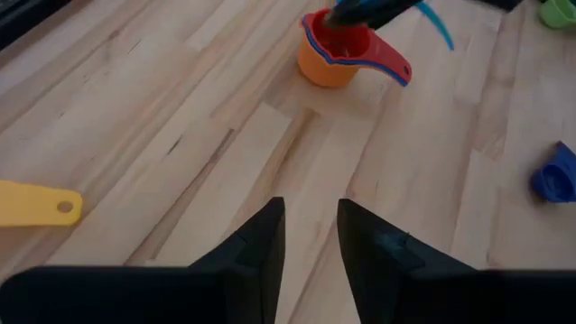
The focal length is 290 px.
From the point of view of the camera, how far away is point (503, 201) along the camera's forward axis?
0.376 m

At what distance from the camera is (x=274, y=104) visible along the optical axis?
353 millimetres

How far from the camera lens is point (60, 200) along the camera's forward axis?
9.54 inches

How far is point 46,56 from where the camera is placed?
1.025 feet

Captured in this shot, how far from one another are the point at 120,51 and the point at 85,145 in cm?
12.0

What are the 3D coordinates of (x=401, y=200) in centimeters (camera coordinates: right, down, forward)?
(13.4, 4.6, 34.2)

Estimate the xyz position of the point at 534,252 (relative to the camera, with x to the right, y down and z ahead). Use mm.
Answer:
(307, 113, 357)

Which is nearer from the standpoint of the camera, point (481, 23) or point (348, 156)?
point (348, 156)

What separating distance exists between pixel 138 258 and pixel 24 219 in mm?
90

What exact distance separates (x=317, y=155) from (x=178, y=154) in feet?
0.500

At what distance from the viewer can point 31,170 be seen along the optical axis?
0.268 meters

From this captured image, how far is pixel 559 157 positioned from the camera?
0.404 m

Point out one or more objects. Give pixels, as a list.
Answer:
- handle [436, 24]

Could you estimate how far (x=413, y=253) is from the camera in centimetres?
6.6

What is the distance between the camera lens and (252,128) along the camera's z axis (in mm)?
335

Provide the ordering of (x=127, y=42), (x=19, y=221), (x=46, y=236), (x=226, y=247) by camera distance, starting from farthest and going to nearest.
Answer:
(x=127, y=42) > (x=46, y=236) > (x=19, y=221) > (x=226, y=247)

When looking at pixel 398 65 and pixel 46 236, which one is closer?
pixel 46 236

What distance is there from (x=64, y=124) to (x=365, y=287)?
1.082 feet
